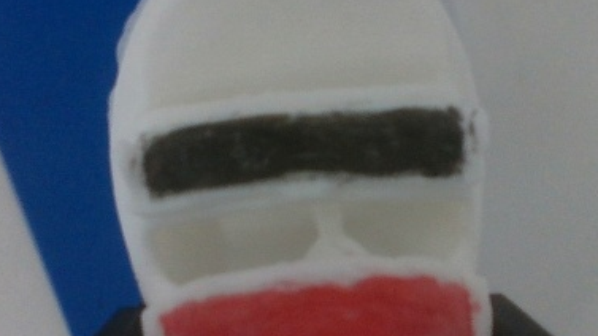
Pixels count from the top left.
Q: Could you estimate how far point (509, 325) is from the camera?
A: 10.3 cm
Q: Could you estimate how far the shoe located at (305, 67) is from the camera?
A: 9.5 cm
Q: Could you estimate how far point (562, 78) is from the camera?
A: 16.9 cm
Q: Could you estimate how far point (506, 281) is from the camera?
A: 18.6 cm
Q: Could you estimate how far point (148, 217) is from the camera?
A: 9.6 cm
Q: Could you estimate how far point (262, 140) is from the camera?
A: 9.3 cm
